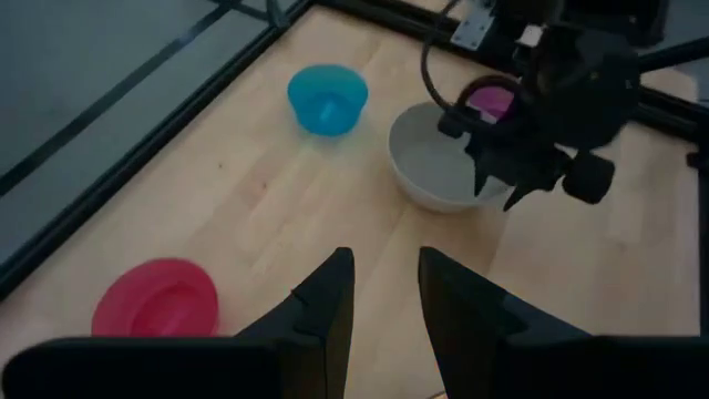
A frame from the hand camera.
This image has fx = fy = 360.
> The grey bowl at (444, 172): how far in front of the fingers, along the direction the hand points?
About 401 millimetres
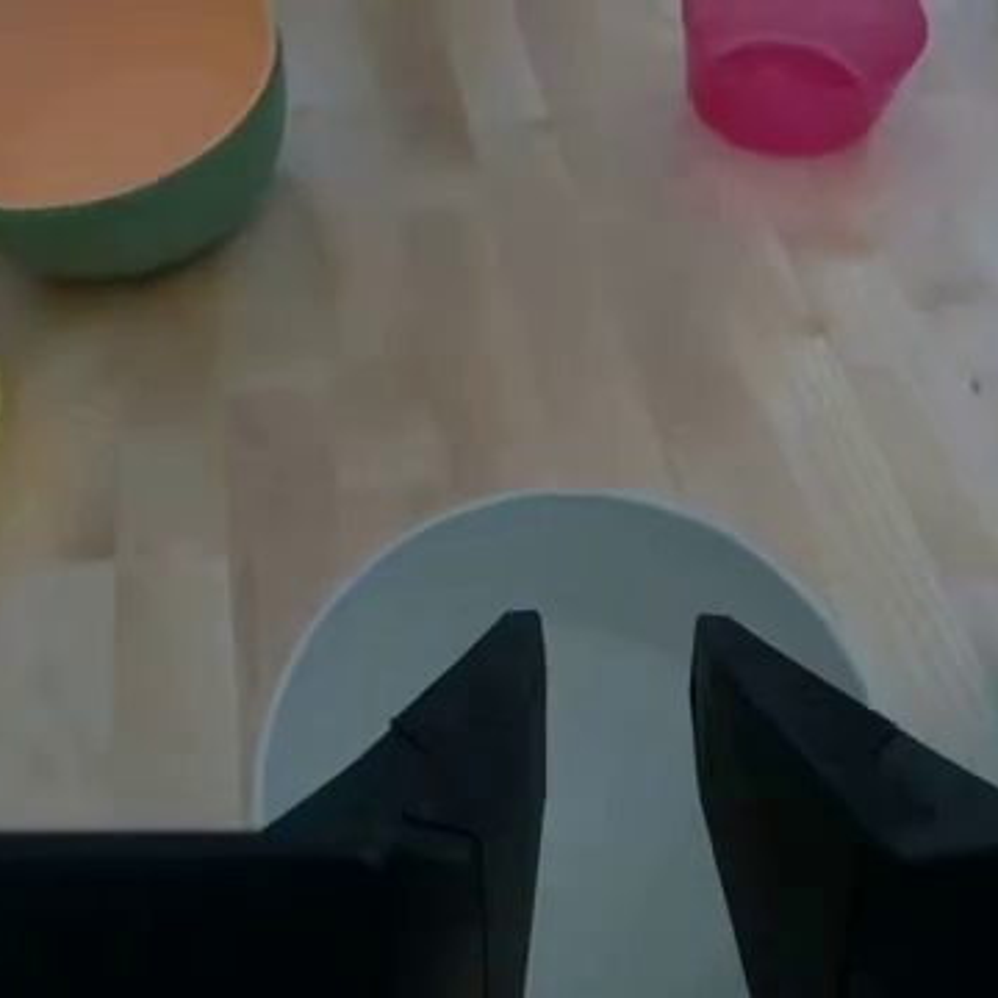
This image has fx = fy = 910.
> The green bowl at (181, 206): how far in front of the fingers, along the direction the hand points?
About 295 millimetres
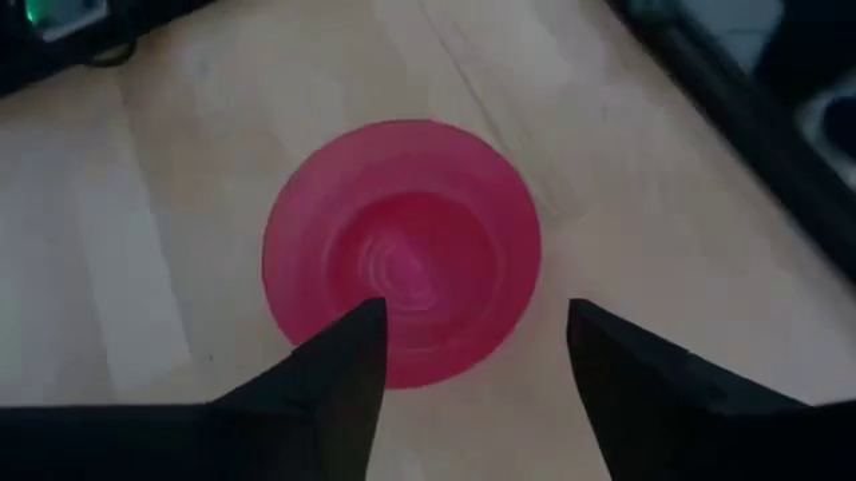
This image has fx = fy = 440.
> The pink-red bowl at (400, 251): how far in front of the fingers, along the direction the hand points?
About 108 millimetres
